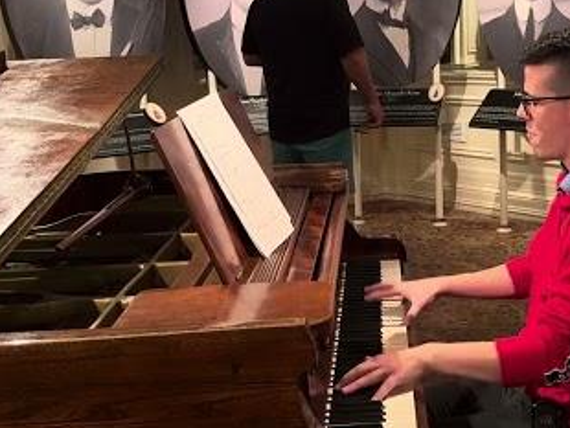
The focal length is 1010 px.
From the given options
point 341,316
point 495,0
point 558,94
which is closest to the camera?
point 558,94

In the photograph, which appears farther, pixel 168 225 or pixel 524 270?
pixel 168 225

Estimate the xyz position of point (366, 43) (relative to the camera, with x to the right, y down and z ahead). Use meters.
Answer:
(0.52, -1.09, 6.39)

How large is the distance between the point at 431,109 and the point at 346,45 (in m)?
2.08

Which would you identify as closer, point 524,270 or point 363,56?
point 524,270

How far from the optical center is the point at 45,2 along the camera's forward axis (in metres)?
5.48

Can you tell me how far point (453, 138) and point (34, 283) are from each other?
4966 millimetres

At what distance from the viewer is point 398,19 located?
20.7ft

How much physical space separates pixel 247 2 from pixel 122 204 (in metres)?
3.12

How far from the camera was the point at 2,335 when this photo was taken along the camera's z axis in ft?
4.81

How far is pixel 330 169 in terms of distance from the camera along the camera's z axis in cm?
301

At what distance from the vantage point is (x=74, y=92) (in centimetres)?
270

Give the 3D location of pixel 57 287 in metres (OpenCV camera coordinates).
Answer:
(-0.53, 0.17, 2.47)

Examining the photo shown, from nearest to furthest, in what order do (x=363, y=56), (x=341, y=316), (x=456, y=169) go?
(x=341, y=316) → (x=363, y=56) → (x=456, y=169)

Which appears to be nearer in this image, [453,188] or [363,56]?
[363,56]

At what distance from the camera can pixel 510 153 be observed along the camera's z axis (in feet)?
22.0

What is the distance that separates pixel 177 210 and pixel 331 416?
1569 millimetres

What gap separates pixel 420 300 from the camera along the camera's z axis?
2232 millimetres

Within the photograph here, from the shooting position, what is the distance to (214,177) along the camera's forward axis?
2.08 m

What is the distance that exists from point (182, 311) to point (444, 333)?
298 centimetres

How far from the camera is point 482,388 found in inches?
86.5

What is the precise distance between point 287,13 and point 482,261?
2018mm

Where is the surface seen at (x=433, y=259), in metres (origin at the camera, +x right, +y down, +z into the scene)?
(0.84, 0.26, 5.67)
